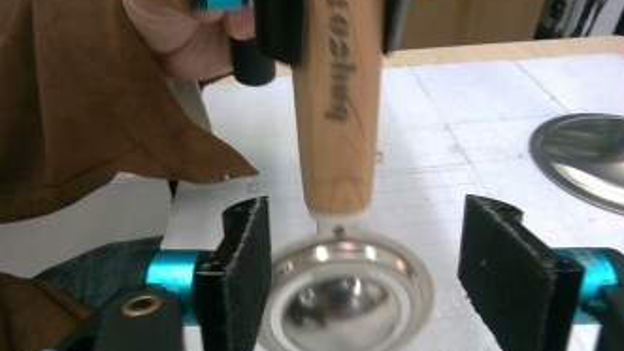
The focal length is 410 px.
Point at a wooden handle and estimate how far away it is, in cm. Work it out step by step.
Pixel: (336, 72)
Edges: (295, 98), (378, 102)
Size in the image = √((378 - 295)² + (102 - 98)²) = 83 px
Actual size ≈ 2.2 cm
Distance = focal length · actual size / size in the image = 410 · 2.2 / 83 = 10.9 cm
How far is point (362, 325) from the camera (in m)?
0.154
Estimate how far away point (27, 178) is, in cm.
26.6
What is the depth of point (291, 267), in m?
0.139
